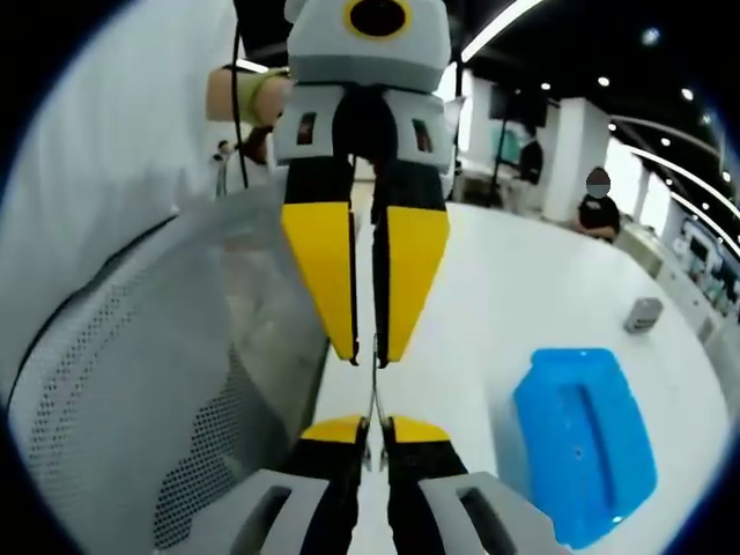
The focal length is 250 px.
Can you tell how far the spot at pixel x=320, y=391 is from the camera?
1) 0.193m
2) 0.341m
1
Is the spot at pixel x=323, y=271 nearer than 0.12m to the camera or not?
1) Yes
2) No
1
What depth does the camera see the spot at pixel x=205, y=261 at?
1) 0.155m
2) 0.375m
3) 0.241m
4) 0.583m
1
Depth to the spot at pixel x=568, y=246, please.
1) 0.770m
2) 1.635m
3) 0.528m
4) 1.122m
3
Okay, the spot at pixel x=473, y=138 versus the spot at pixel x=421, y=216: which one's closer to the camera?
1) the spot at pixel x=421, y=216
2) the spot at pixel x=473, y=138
1
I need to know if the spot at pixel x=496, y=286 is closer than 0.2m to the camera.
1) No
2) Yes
1
